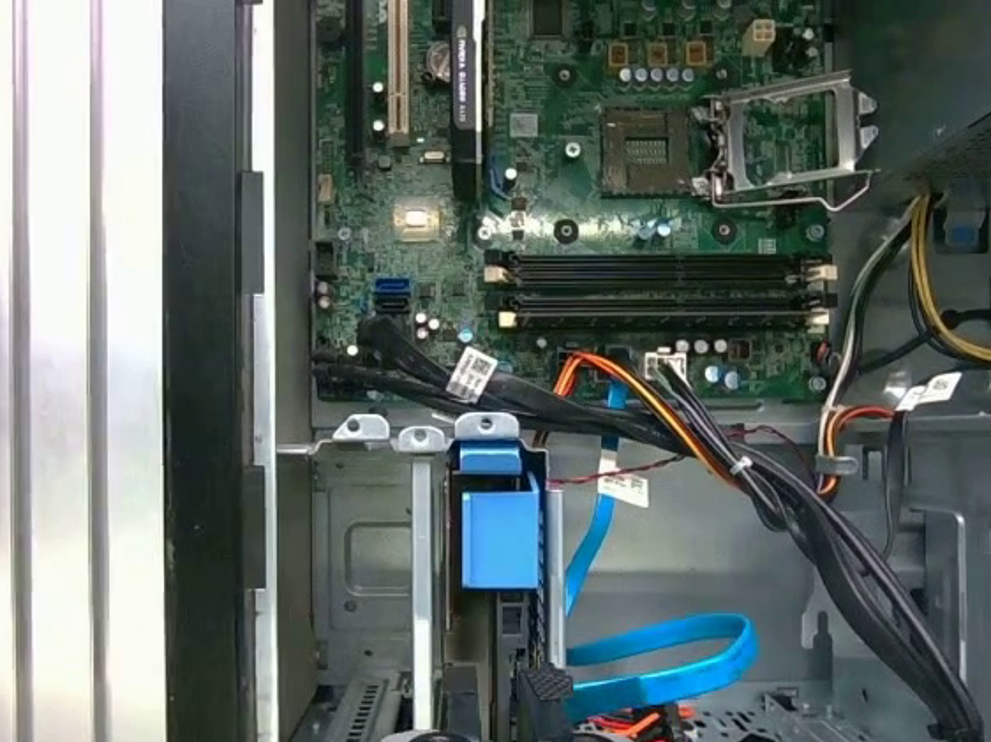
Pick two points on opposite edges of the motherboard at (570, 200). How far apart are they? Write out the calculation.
Real size ≈ 22.3 cm
Edge pixels: (314, 200), (797, 200)
Size in the image = 797 − 314 = 483 px
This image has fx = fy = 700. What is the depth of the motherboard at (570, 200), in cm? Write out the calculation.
Distance = focal length × real size / size in the image = 700 × 22.3 / 483 = 32.3 cm
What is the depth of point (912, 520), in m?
0.331
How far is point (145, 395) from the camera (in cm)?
35.3
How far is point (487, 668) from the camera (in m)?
0.187
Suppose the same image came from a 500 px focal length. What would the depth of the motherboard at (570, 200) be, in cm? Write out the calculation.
Distance = focal length × real size / size in the image = 500 × 22.3 / 483 = 23.1 cm
